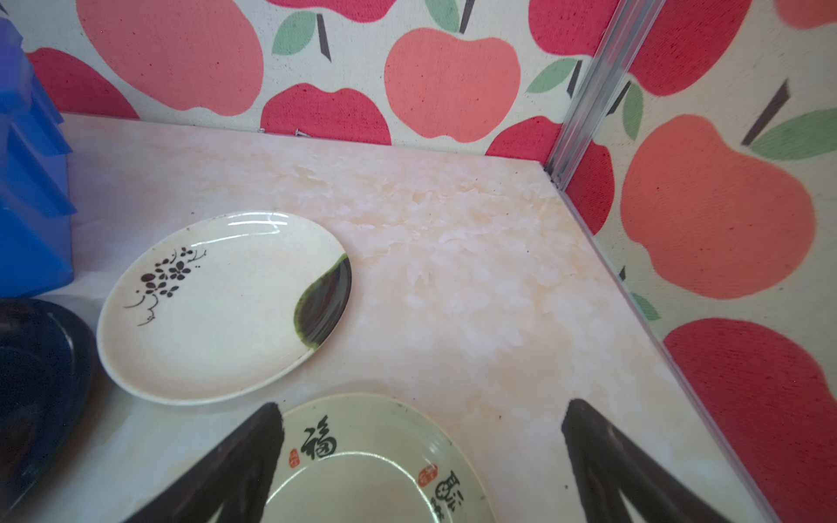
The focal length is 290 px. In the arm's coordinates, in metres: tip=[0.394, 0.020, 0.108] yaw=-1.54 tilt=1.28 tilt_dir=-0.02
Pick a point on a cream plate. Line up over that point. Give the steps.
Cream plate: pixel (376, 479)
Spot straight below the gripper: (395, 481)
Error right in the picture ≈ -0.010 m
Error up in the picture ≈ 0.001 m
Picture right, in the arm's axes = (cos(yaw), sin(yaw)) = (cos(-1.54), sin(-1.54)) = (0.031, -1.000)
Picture up, in the arm's axes = (-sin(yaw), cos(yaw)) = (1.000, 0.031)
Move = error right × picture right + error up × picture up = -0.010 × (0.031, -1.000) + 0.001 × (1.000, 0.031) = (0.001, 0.010) m
Goal = tip + move = (0.394, 0.020) + (0.001, 0.010) = (0.395, 0.030) m
Distance to move = √(0.001² + 0.010²) = 0.010 m
Lined up already (within 0.02 m)? 0.010 < 0.02, so yes
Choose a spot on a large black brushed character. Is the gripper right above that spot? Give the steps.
Large black brushed character: pixel (319, 443)
Spot straight below the gripper: (395, 481)
Error right in the picture ≈ -0.043 m
Error up in the picture ≈ 0.015 m
Picture right, in the arm's axes = (cos(yaw), sin(yaw)) = (cos(-1.54), sin(-1.54)) = (0.031, -1.000)
Picture up, in the arm's axes = (-sin(yaw), cos(yaw)) = (1.000, 0.031)
Move = error right × picture right + error up × picture up = -0.043 × (0.031, -1.000) + 0.015 × (1.000, 0.031) = (0.014, 0.043) m
Goal = tip + move = (0.394, 0.020) + (0.014, 0.043) = (0.408, 0.063) m
Distance to move = √(0.014² + 0.043²) = 0.045 m
Lined up (within 0.02 m)? 0.045 ≥ 0.02, so no
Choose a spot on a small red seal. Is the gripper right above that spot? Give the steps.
Small red seal: pixel (293, 458)
Spot straight below the gripper: (395, 481)
Error right in the picture ≈ -0.055 m
Error up in the picture ≈ 0.009 m
Picture right, in the arm's axes = (cos(yaw), sin(yaw)) = (cos(-1.54), sin(-1.54)) = (0.031, -1.000)
Picture up, in the arm's axes = (-sin(yaw), cos(yaw)) = (1.000, 0.031)
Move = error right × picture right + error up × picture up = -0.055 × (0.031, -1.000) + 0.009 × (1.000, 0.031) = (0.007, 0.055) m
Goal = tip + move = (0.394, 0.020) + (0.007, 0.055) = (0.401, 0.075) m
Distance to move = √(0.007² + 0.055²) = 0.055 m
Lined up (within 0.02 m)? 0.055 ≥ 0.02, so no
